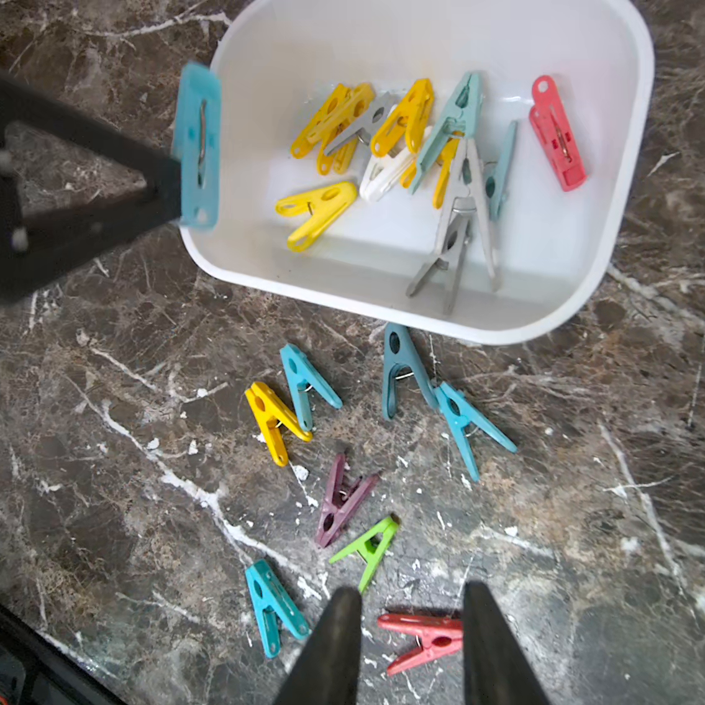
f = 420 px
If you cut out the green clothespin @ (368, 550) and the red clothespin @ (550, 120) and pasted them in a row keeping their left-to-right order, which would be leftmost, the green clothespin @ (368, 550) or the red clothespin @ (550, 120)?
the green clothespin

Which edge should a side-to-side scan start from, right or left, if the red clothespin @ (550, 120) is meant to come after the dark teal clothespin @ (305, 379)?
left

